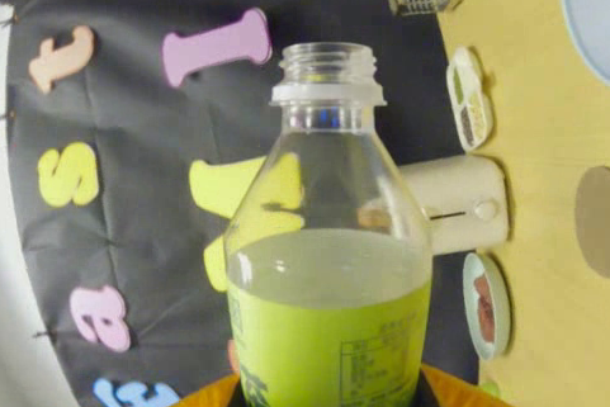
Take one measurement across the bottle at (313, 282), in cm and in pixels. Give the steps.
Physical size ≈ 5.2 cm
Edges: (228, 282), (429, 282)
Apparent size = 429 − 228 = 201 px
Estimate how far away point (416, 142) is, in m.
0.821
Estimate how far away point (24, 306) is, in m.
1.123
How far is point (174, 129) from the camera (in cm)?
92.2
